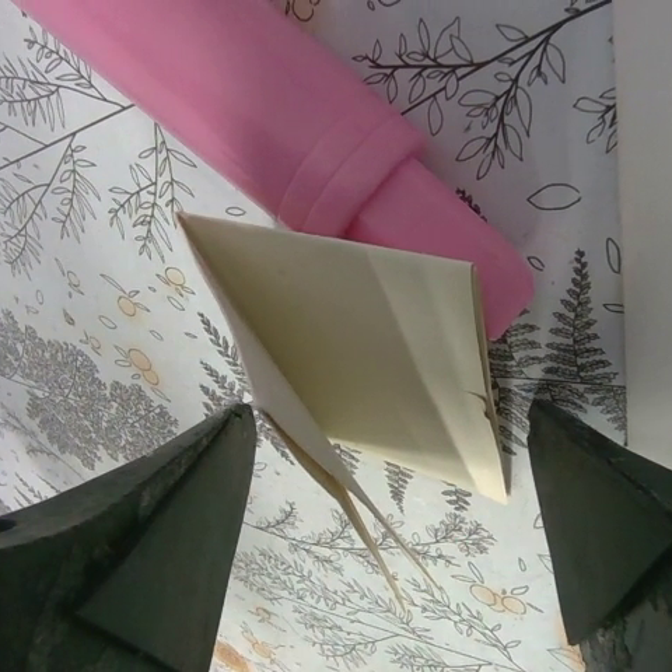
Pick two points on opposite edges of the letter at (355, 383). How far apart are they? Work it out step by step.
Physical size: about 4.7 cm
Opposite edges: (271, 419), (483, 330)
Size in the image = sqrt((483 - 271)^2 + (419 - 330)^2) = 230 px
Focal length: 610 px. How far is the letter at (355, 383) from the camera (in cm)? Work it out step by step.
Depth = focal length * physical size / size in the image = 610 * 4.7 / 230 = 12.5 cm
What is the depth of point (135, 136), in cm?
16.8
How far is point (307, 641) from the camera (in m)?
0.289
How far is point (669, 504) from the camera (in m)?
0.083
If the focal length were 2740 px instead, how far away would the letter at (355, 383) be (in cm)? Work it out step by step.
Depth = focal length * physical size / size in the image = 2740 * 4.7 / 230 = 56.0 cm
